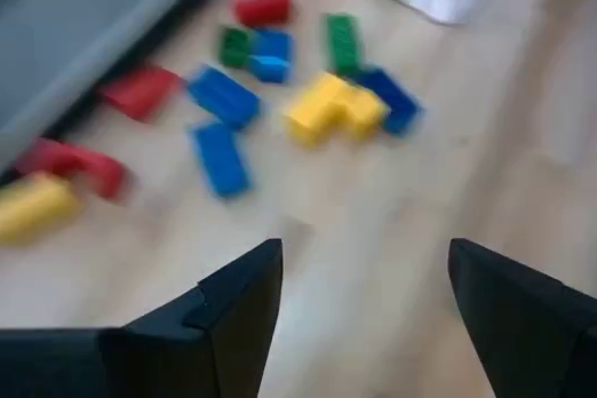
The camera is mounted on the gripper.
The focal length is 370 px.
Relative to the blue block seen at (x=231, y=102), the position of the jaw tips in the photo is lower.
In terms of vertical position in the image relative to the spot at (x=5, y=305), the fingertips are further up.
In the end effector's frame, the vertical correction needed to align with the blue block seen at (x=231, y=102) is 2.1 cm up.
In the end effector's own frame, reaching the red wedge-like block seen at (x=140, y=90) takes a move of 17.8 cm to the left, 3.1 cm up and 23.7 cm forward.
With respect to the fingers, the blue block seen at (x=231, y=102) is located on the left.
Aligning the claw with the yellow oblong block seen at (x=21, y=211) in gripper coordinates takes 23.4 cm to the left and 4.6 cm down.
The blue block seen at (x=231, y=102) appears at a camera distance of 32.7 cm.
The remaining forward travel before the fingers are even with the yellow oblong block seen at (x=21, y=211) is 14.8 cm.
